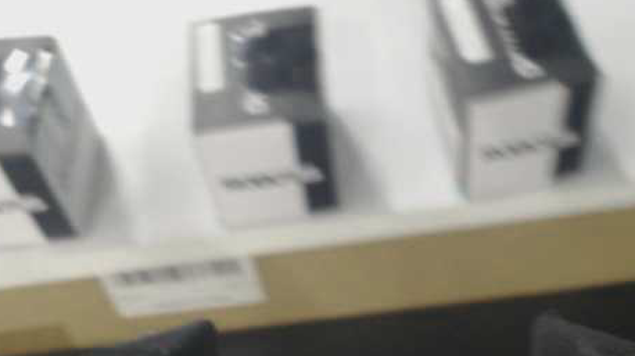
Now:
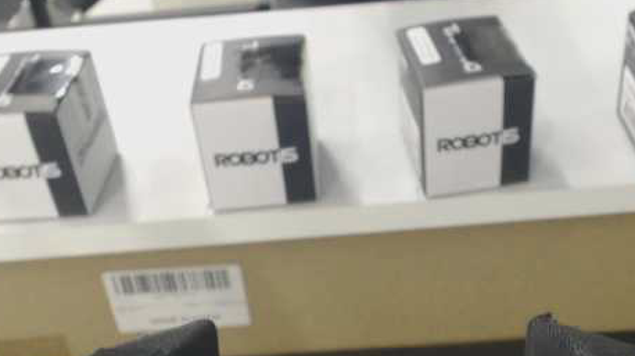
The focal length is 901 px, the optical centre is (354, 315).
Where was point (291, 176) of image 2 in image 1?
[312, 191]
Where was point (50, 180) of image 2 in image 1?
[33, 213]
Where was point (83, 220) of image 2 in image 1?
[75, 244]
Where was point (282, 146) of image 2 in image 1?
[302, 167]
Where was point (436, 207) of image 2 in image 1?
[478, 208]
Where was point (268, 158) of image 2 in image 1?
[286, 180]
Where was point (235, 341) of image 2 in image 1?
[249, 316]
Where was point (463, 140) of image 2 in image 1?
[513, 149]
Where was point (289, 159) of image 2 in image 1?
[311, 180]
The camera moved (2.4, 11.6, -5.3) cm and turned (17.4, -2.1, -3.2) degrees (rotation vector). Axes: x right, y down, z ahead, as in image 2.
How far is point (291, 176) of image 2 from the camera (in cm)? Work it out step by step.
In image 1: (312, 191)
Lens distortion: small
With the camera's turn undone = (312, 191) rotated by (-17.4, 2.1, 3.2) degrees = (344, 465)
Disparity in y = 465 − 176 = 289 px
Pixels from centre = 465 − 315 = 150 px
Depth = (focal length × move down − pixels from centre × move ahead) / disparity = (901 × 11.6 − 150 × (-5.3)) / 289 = (10451.6 − (-795)) / 289 = 11246.6 / 289 = 38.9 cm
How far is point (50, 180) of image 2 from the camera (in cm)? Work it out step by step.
In image 1: (33, 213)
Lens distortion: small
With the camera's turn undone = (33, 213) rotated by (-17.4, 2.1, 3.2) degrees = (66, 472)
Disparity in y = 472 − 180 = 292 px
Pixels from centre = 472 − 315 = 157 px
Depth = (focal length × move down − pixels from centre × move ahead) / disparity = (901 × 11.6 − 157 × (-5.3)) / 292 = (10451.6 − (-832.1)) / 292 = 11283.7 / 292 = 38.6 cm
